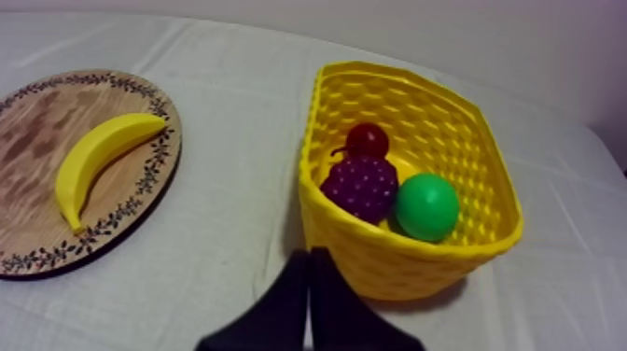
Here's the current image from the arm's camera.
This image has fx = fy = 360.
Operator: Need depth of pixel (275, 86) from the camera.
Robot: About 481 millimetres.
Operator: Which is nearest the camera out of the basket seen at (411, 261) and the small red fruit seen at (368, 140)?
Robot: The basket.
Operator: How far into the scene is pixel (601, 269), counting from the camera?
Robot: About 378 millimetres.
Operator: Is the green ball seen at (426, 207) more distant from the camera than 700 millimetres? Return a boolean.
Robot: False
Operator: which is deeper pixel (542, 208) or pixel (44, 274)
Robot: Pixel (542, 208).
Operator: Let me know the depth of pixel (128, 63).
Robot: About 452 millimetres.
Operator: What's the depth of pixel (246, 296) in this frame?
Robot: About 272 millimetres.
